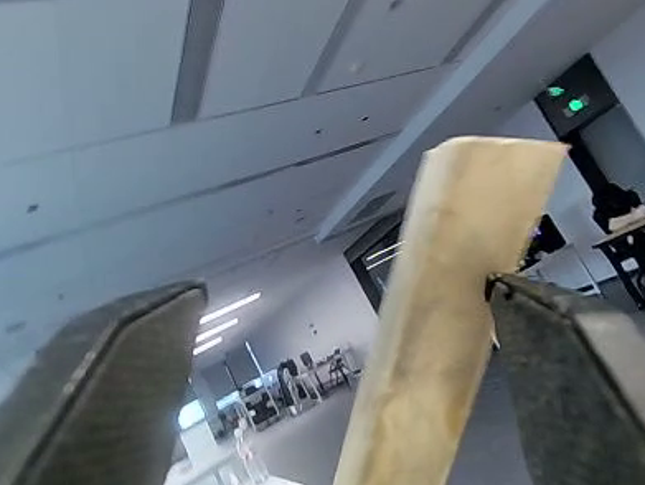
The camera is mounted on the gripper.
[request] The spot at pixel (551, 357) is how far from the camera?
[reply] 7.3 cm
[request] How far away from the viewer does the spot at pixel (555, 406) sit?
[reply] 7.2 cm
[request] Please tell me the depth of the spot at pixel (482, 248) as seen from the camera.
[reply] 10.0 cm
[request] Tell me the distance between the camera and the spot at pixel (400, 378).
[reply] 10.8 cm
[request] Guess how far the spot at pixel (505, 246) is from the lens.
[reply] 10.0 cm
[request] Need depth of the spot at pixel (86, 434) from the camera.
[reply] 6.4 cm
[request] How far from the camera would you say the spot at pixel (376, 388) is?
[reply] 11.1 cm
